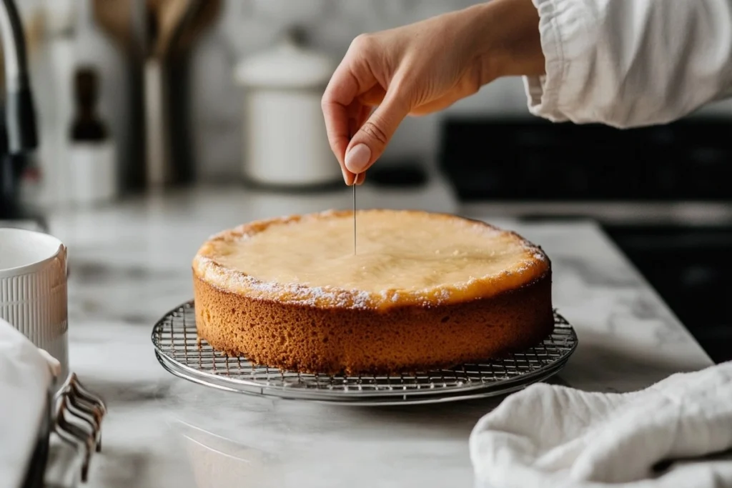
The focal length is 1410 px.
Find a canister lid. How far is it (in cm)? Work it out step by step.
Location: (286, 65)
Opposite edges: (234, 71), (332, 61)
Span in the image = √((332 − 234)² + (71 − 61)²) = 99 px
Actual span ≈ 11.1 cm
Distance = focal length × actual span / span in the image = 1410 × 11.1 / 99 = 158.1 cm
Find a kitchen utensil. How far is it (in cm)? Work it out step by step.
Location: (354, 389)
Opposite edges: (158, 360), (556, 371)
Span in the image = √((556 − 158)² + (371 − 360)²) = 398 px
Actual span ≈ 27.0 cm
Distance = focal length × actual span / span in the image = 1410 × 27.0 / 398 = 95.7 cm
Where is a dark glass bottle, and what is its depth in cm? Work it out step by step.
Location: (87, 109)
Opposite edges: (85, 68), (88, 141)
Span in the image = √((88 − 85)² + (141 − 68)²) = 73 px
Actual span ≈ 8.0 cm
Distance = focal length × actual span / span in the image = 1410 × 8.0 / 73 = 154.5 cm
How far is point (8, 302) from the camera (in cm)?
92.8
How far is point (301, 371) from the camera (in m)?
0.967
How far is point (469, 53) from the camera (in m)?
1.072
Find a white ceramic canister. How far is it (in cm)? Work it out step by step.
Location: (286, 116)
Opposite edges: (286, 36), (291, 186)
Span in the image = √((291 − 286)² + (186 − 36)²) = 150 px
Actual span ≈ 17.2 cm
Distance = focal length × actual span / span in the image = 1410 × 17.2 / 150 = 161.7 cm
